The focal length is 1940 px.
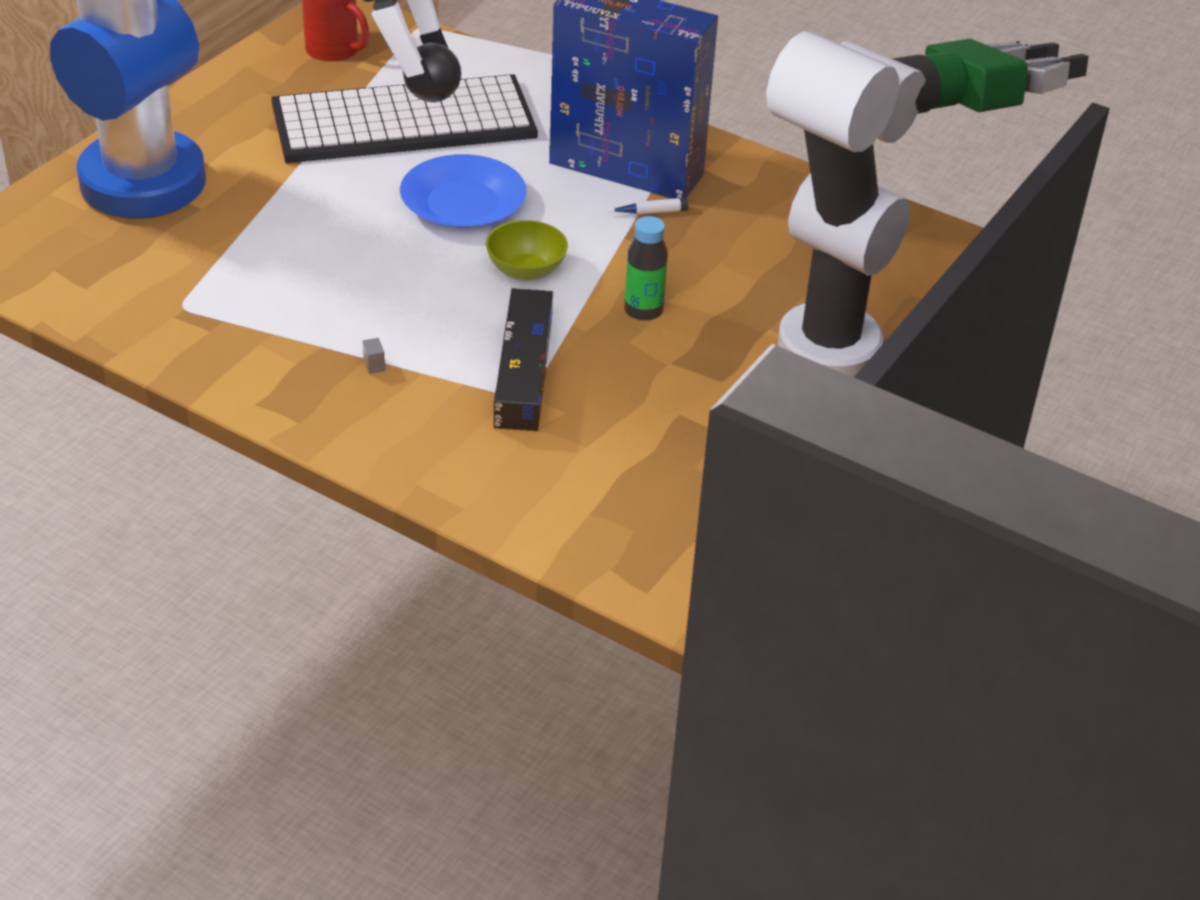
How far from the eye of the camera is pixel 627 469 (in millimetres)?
1891

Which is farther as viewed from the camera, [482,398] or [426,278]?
[426,278]

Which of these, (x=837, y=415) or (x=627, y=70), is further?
(x=627, y=70)

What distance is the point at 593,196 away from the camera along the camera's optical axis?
2.233 m

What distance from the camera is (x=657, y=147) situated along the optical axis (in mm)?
2199

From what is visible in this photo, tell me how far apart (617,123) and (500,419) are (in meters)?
0.459

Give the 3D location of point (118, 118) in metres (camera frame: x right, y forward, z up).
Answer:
(-0.523, 2.108, 0.360)

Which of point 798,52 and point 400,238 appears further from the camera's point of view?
point 400,238

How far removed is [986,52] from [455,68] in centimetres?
63.0

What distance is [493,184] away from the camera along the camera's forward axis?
223.0 centimetres

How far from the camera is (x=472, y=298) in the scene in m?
2.081

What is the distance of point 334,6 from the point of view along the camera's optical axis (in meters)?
2.379

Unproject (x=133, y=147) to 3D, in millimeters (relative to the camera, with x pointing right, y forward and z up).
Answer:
(-513, 2131, 332)

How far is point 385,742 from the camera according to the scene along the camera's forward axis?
8.386 feet

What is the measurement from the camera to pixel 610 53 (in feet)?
7.044

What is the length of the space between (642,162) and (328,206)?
1.184 ft

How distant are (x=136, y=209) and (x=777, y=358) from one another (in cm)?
133.2
